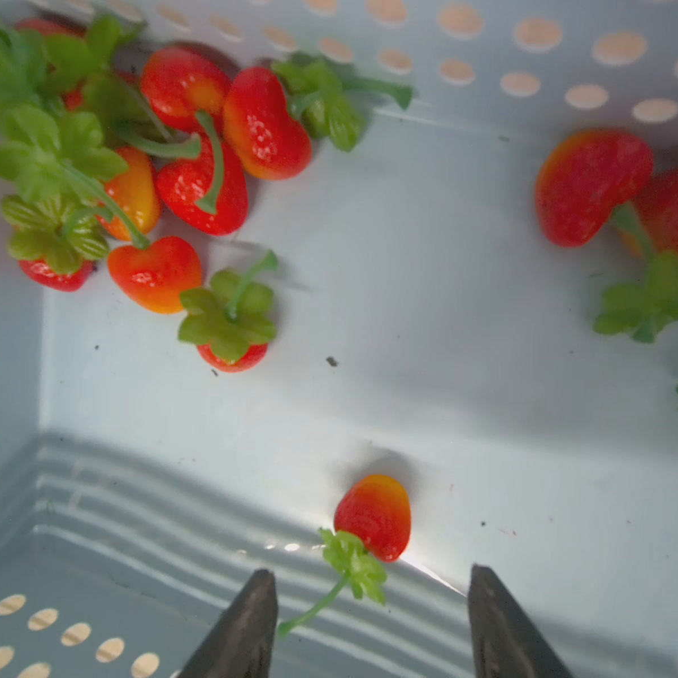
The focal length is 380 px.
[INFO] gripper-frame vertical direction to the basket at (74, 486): down
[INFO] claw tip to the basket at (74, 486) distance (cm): 14.2
